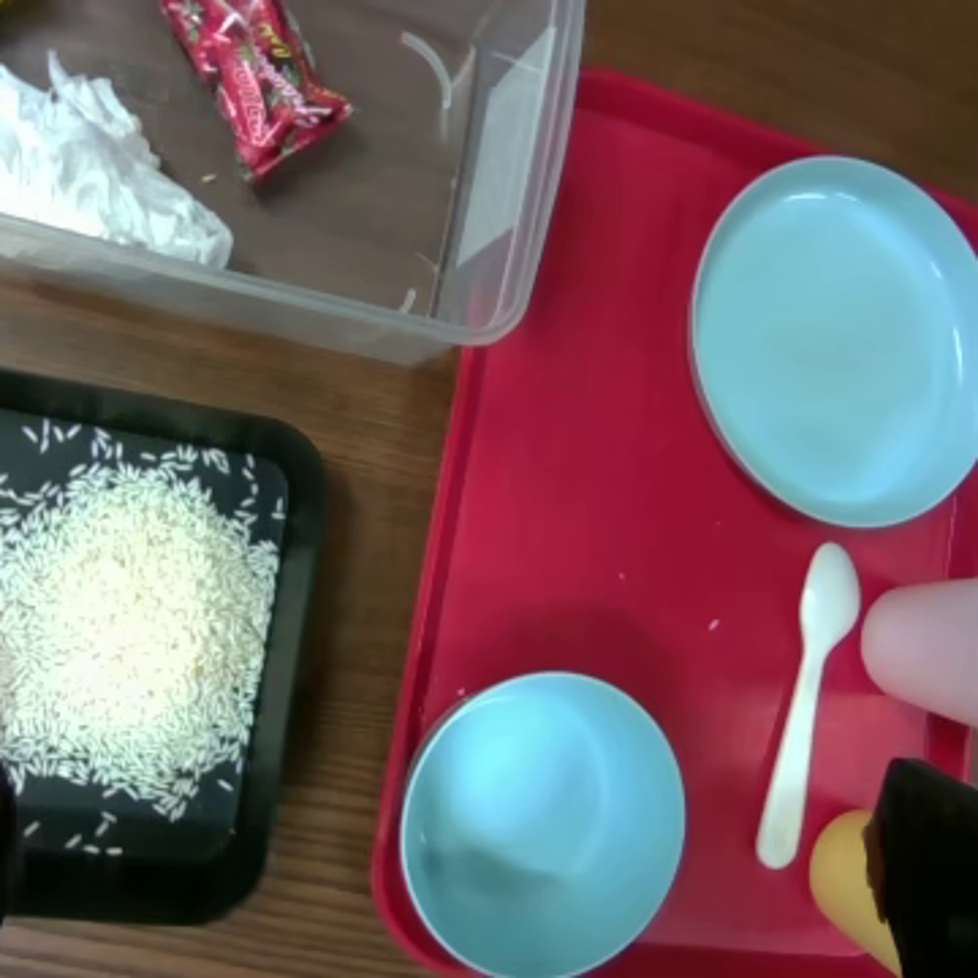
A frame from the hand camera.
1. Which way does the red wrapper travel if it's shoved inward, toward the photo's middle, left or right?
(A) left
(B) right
(B)
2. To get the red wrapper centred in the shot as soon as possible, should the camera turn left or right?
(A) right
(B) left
(B)
